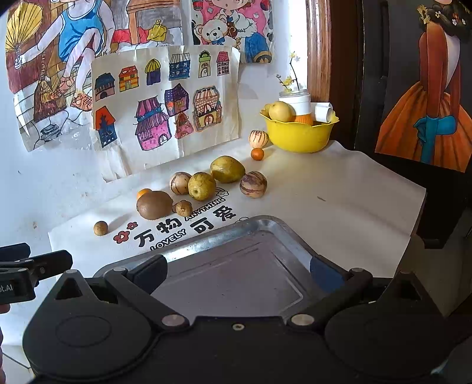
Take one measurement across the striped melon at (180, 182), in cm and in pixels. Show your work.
Real size ≈ 4.6 cm
Edges: (178, 194), (182, 171)
Apparent size = √((182 - 178)² + (194 - 171)²) = 23 px
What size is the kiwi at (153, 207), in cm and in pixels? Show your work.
Real size ≈ 5.1 cm
Edges: (151, 220), (156, 190)
Apparent size = √((156 - 151)² + (220 - 190)²) = 30 px
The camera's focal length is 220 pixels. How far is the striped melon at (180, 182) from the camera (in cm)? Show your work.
Depth = focal length × real size / apparent size = 220 × 4.6 / 23 = 44.0 cm
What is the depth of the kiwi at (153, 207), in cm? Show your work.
Depth = focal length × real size / apparent size = 220 × 5.1 / 30 = 37.4 cm
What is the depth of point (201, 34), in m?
0.39
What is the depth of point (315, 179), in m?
0.46
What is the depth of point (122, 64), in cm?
31.2
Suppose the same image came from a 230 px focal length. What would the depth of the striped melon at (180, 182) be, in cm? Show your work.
Depth = focal length × real size / apparent size = 230 × 4.6 / 23 = 46.0 cm
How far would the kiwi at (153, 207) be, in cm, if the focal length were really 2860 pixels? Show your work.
Depth = focal length × real size / apparent size = 2860 × 5.1 / 30 = 486.2 cm
